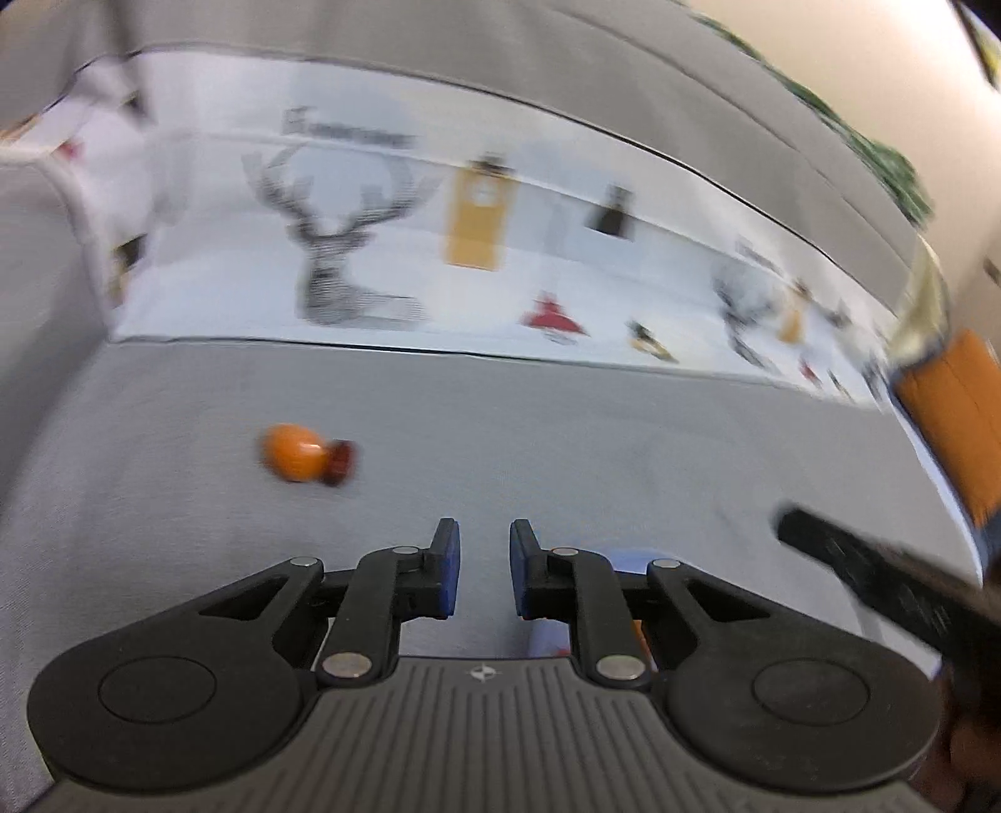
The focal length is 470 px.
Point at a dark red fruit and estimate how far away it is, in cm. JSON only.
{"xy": [338, 461], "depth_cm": 28.8}
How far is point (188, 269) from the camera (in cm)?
36.3
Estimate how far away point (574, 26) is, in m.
0.370
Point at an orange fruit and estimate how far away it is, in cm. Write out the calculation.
Location: (291, 452)
Opposite edges: (294, 424), (294, 481)
Span in the image = 481 - 424 = 57 px
Real span ~ 3.6 cm
Distance from the camera = focal length * real span / span in the image = 470 * 3.6 / 57 = 29.7 cm
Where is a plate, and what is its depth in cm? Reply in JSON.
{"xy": [632, 557], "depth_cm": 30.5}
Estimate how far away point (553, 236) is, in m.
0.511
